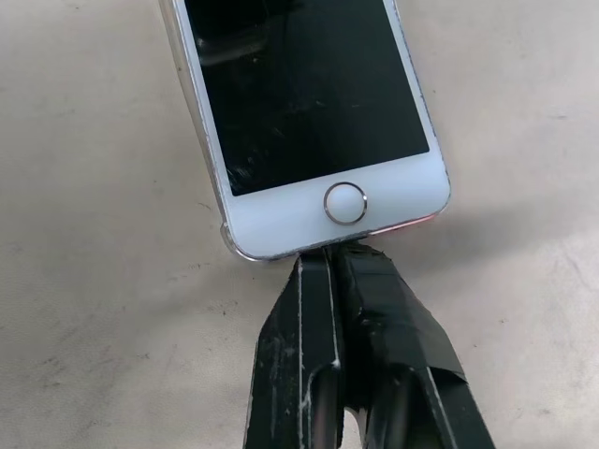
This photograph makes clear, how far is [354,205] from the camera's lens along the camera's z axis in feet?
0.294

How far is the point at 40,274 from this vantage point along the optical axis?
9.5 centimetres

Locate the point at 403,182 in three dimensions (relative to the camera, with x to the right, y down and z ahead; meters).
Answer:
(0.028, -0.010, 0.093)

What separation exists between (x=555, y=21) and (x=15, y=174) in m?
0.171

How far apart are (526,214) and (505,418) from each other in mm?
59

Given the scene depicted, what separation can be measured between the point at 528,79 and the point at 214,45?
0.098 metres

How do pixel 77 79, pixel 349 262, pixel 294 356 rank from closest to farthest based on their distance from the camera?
pixel 294 356 < pixel 349 262 < pixel 77 79

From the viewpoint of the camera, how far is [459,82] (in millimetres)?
114

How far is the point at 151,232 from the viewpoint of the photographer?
0.324ft

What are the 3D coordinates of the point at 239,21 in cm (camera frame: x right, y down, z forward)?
(-1.4, -5.0, 9.1)

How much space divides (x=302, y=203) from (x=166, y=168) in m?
0.041

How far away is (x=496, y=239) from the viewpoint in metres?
0.108

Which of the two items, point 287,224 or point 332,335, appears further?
point 287,224

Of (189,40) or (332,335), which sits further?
(189,40)

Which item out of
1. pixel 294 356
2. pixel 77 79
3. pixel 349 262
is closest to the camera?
pixel 294 356

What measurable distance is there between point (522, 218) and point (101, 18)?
0.137 m

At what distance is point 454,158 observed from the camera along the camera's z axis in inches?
4.34

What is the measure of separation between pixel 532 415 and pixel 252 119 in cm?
11.3

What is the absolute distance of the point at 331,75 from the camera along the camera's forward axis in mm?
93

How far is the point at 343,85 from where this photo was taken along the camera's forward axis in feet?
0.304

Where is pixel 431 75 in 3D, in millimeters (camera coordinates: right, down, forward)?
(42, -46, 113)

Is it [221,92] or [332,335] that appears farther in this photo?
[221,92]

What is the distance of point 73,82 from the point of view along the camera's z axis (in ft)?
0.336
